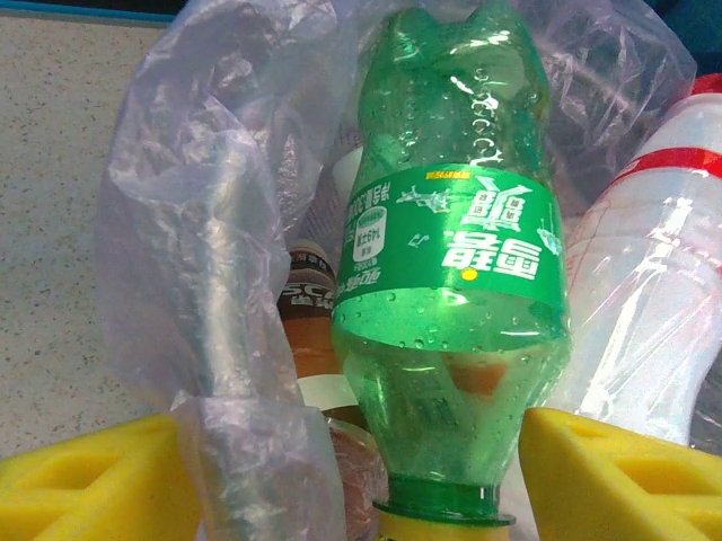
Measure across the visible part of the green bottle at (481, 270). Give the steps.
Real size ≈ 5.4 cm
Edges: (340, 280), (563, 265)
Size in pixels = √((563 − 340)² + (280 − 265)²) = 224 px
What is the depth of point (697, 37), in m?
0.507
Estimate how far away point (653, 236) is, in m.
0.151
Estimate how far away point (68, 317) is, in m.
0.305
